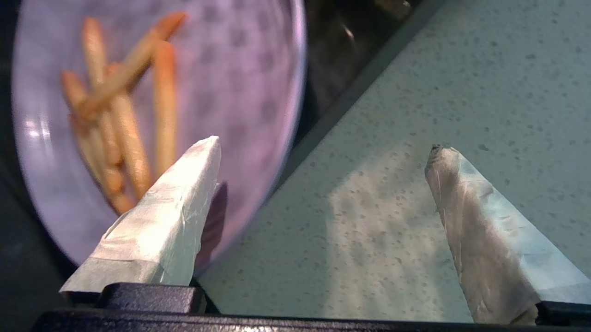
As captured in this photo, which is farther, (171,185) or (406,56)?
(406,56)

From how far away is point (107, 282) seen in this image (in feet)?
0.213

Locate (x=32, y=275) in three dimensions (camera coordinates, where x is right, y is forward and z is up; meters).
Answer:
(-0.188, 0.208, -0.077)

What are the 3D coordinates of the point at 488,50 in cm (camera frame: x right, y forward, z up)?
(10.9, 16.7, 6.6)

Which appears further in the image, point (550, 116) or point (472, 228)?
point (550, 116)

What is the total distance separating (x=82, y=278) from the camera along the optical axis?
2.60 inches

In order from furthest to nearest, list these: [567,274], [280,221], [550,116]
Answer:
1. [280,221]
2. [550,116]
3. [567,274]

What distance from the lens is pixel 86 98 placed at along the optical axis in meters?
0.180

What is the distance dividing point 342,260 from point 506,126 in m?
0.130

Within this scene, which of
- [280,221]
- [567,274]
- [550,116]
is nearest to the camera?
[567,274]

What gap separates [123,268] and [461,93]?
185 millimetres

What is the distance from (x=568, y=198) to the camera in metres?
0.158

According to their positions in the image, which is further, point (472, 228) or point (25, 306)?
point (25, 306)

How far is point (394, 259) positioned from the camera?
19.4 cm

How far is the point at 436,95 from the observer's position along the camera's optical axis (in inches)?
7.03

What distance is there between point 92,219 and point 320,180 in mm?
146

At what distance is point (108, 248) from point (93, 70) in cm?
15.7

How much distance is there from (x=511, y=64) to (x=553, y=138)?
46 millimetres

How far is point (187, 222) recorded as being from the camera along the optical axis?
88 mm

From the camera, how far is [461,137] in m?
0.175

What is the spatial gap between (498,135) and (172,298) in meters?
0.182

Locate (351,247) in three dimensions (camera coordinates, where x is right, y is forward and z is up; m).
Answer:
(0.037, 0.204, -0.056)

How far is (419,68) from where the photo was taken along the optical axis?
0.181m
